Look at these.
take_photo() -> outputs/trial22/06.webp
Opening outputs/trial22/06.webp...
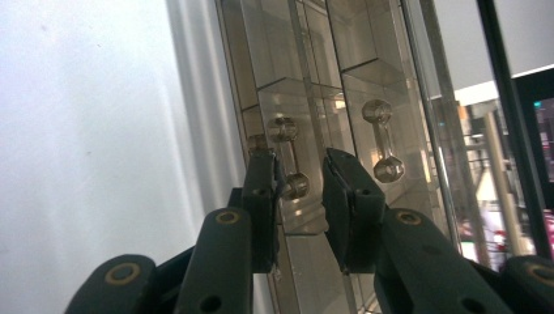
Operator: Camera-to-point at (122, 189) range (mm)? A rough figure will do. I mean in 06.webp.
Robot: 122 mm
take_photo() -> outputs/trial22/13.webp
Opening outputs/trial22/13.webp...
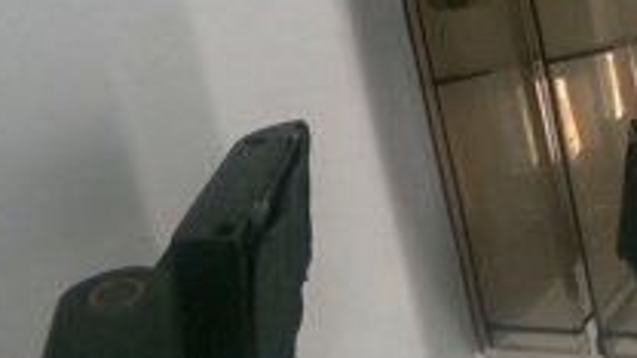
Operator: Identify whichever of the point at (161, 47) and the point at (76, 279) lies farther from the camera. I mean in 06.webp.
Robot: The point at (161, 47)
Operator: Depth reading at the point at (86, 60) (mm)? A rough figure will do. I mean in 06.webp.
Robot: 119 mm
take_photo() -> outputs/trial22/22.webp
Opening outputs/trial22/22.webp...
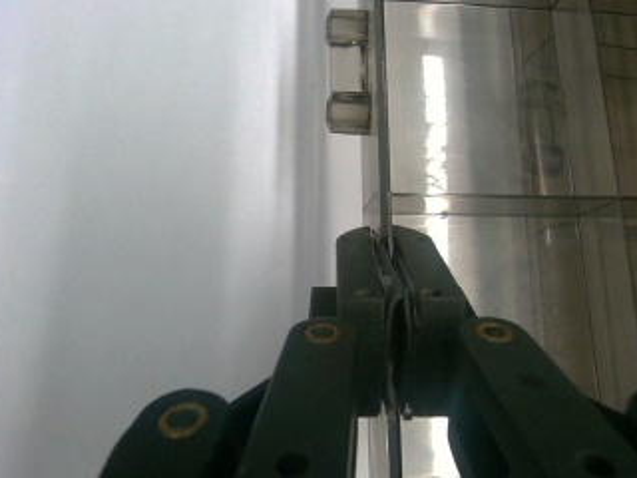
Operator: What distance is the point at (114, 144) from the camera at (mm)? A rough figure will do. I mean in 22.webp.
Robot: 149 mm
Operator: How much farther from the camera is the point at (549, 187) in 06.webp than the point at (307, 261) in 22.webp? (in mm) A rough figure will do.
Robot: 1173 mm
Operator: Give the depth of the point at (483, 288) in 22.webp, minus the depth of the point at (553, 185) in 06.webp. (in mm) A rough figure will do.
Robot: -1162 mm
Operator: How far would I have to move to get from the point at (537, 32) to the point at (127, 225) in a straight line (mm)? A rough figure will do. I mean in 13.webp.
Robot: 105 mm
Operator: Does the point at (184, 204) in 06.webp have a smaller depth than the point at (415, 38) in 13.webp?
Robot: Yes
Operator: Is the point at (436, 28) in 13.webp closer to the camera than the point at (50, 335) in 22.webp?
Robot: No
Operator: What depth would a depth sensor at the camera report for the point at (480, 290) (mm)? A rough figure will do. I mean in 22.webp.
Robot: 156 mm
